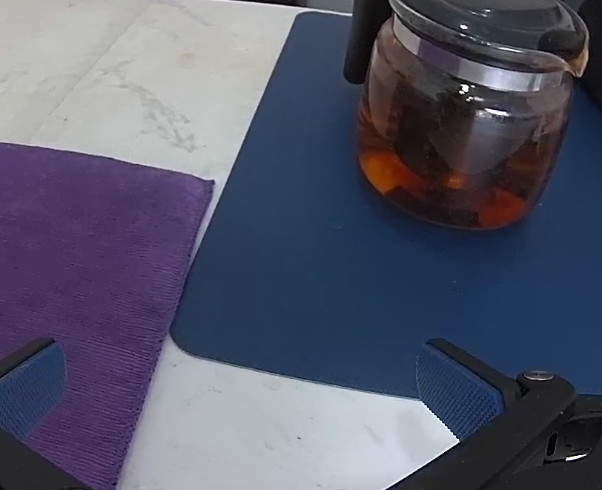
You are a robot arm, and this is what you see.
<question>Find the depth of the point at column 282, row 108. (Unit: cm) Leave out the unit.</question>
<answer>39.1</answer>
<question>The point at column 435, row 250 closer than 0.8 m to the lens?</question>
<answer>yep</answer>
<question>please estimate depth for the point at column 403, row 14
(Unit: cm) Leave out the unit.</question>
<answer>25.8</answer>
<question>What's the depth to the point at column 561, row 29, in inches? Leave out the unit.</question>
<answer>9.5</answer>
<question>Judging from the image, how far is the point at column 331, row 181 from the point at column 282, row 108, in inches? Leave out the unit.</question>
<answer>3.3</answer>
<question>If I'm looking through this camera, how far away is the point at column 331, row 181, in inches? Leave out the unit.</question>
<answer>13.4</answer>
